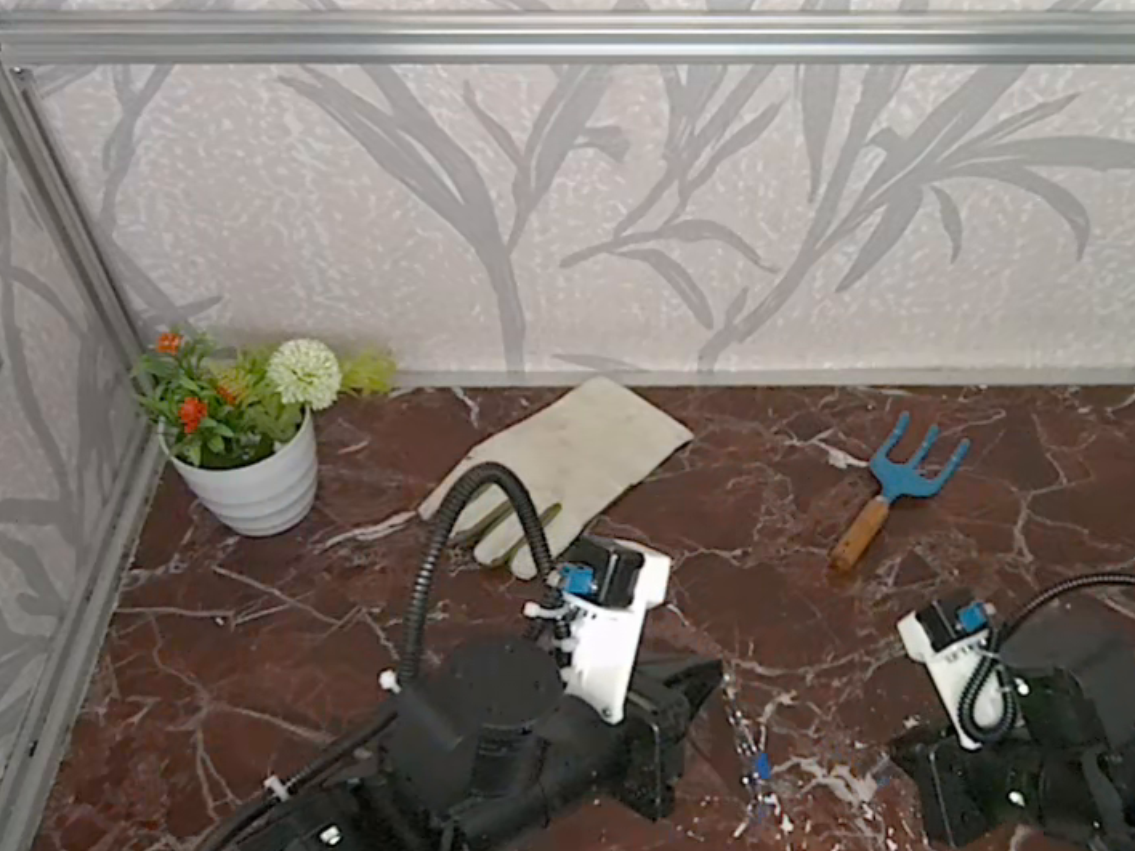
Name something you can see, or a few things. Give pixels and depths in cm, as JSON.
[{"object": "white flower pot", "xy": [273, 492], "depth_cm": 105.9}, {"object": "artificial green plant with flowers", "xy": [204, 417], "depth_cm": 99.5}]
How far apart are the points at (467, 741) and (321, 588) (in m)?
0.618
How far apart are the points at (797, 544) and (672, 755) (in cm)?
52.1
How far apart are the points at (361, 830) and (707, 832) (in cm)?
43.4
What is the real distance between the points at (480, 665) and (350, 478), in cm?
67.3
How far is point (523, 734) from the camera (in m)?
0.533
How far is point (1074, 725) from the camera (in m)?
0.628
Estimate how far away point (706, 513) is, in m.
1.138
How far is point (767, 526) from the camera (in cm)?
112.5
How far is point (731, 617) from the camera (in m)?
1.056
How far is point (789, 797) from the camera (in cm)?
94.5
